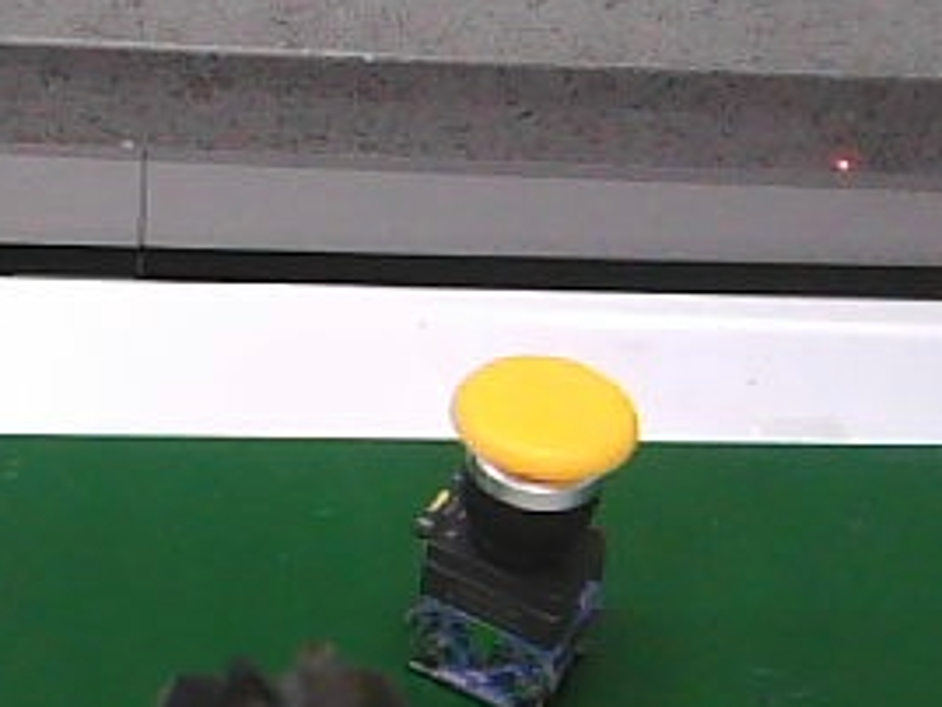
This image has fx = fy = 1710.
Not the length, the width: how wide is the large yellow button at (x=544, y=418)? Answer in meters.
0.037 meters
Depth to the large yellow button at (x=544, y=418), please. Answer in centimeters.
34.6 centimeters
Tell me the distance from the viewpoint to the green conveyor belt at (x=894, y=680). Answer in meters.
0.396 meters
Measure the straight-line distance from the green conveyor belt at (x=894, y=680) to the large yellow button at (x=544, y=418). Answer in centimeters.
11.8 centimeters
